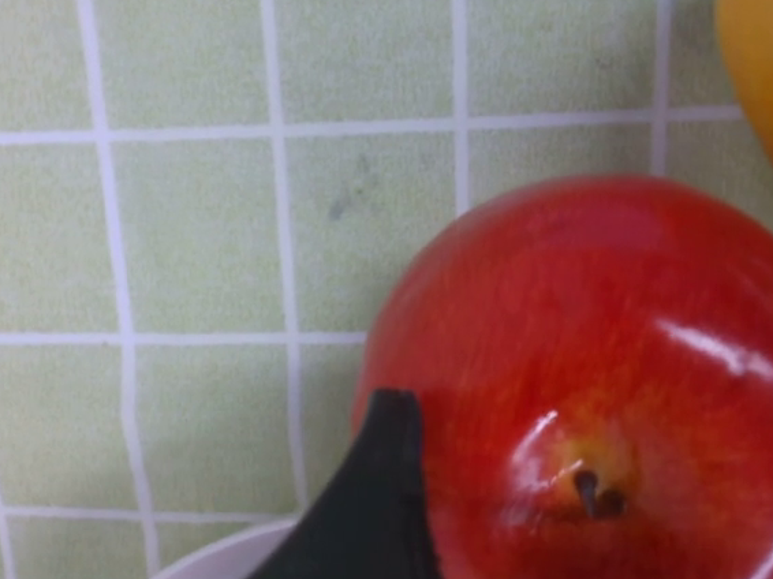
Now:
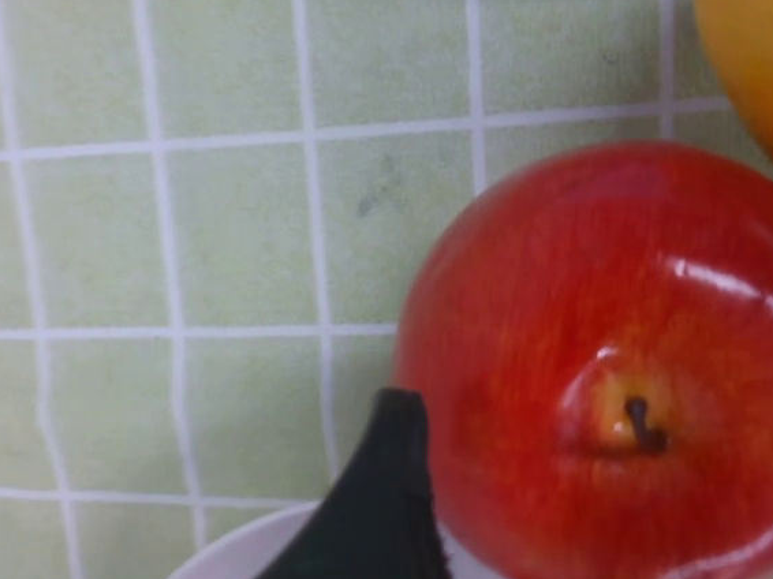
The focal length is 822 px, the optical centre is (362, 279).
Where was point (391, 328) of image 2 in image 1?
[362, 339]
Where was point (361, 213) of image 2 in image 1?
[333, 216]
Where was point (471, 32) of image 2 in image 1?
[457, 26]
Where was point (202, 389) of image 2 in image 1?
[155, 400]
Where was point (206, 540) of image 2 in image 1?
[161, 556]
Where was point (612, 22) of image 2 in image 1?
[607, 23]
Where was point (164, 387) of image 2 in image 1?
[112, 397]
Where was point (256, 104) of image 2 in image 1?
[217, 95]
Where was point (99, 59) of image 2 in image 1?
[34, 37]
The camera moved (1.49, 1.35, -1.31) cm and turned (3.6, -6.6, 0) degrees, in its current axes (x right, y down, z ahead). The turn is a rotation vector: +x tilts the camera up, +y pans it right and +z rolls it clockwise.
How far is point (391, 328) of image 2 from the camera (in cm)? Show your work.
Match in image 1: (362, 339)
Lens distortion: small
Without the rotation = (362, 339) rotated by (-3.6, 6.6, 0) degrees = (457, 392)
Shift in x = 457 - 391 = 66 px
Pixels from centre = 457 - 362 = 95 px
Depth = (focal length * move right - pixels from centre * move ahead) / shift = (822 * 1.49 - 95 * (-1.31)) / 66 = (1224.78 - (-124.45)) / 66 = 1349.23 / 66 = 20.4 cm
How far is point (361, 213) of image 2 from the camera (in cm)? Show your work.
Match in image 1: (333, 216)
Lens distortion: small
Without the rotation = (333, 216) rotated by (-3.6, 6.6, 0) degrees = (428, 268)
Shift in x = 428 - 361 = 67 px
Pixels from centre = 428 - 362 = 66 px
Depth = (focal length * move right - pixels from centre * move ahead) / shift = (822 * 1.49 - 66 * (-1.31)) / 67 = (1224.78 - (-86.46)) / 67 = 1311.24 / 67 = 19.6 cm
